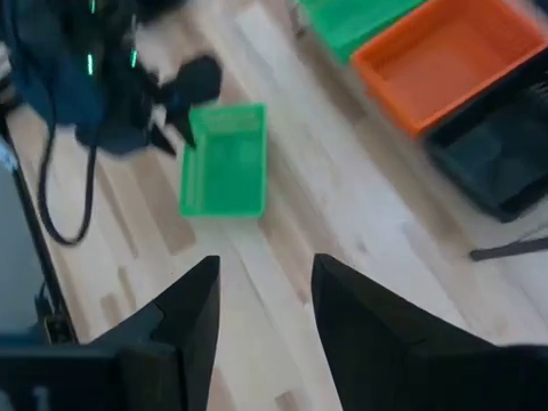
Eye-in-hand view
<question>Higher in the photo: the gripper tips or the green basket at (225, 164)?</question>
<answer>In the photo, the green basket at (225, 164) appears higher than the gripper tips.</answer>
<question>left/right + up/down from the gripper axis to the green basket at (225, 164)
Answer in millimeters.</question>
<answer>The in-plane displacement from the gripper axis to the green basket at (225, 164) amounts to 21 mm left and 77 mm down.</answer>
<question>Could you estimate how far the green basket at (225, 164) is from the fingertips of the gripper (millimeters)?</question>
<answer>Distance from the claw tips to the green basket at (225, 164) is estimated at 443 mm.</answer>
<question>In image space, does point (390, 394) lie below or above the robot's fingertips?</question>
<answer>In the photo, point (390, 394) is below the robot's fingertips.</answer>
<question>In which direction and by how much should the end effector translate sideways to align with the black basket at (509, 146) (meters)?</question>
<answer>To line the gripper up with the black basket at (509, 146), it needs to move 0.29 m right.</answer>
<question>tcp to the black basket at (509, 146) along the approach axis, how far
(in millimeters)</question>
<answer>Counting only the direction the gripper points, the black basket at (509, 146) is ahead of the jaw tips by 300 mm.</answer>
